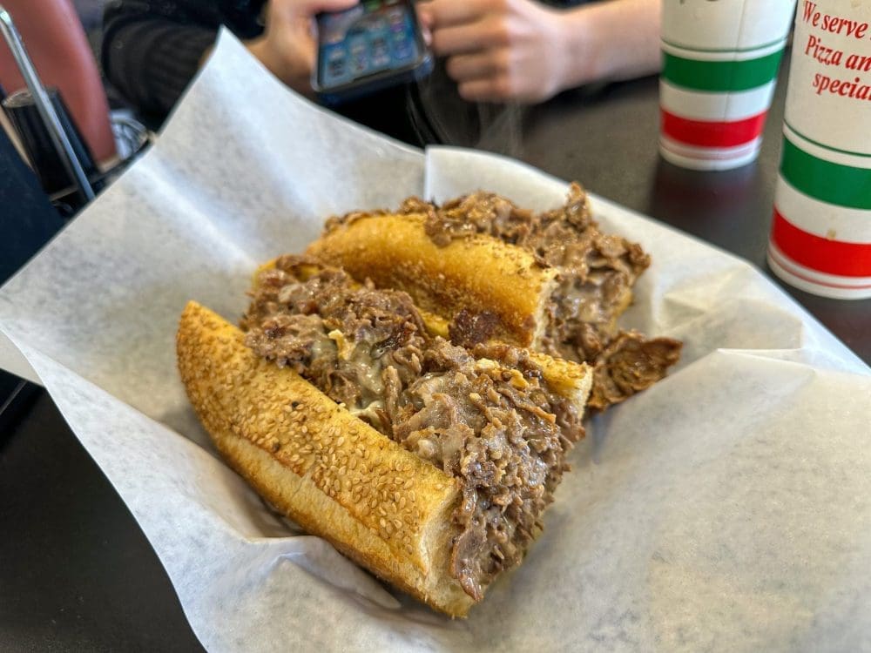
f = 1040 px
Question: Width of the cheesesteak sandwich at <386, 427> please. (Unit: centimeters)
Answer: roughly 8.1cm

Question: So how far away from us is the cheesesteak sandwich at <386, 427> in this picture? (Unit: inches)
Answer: roughly 14.1in

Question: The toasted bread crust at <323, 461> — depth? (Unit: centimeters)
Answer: roughly 35.5cm

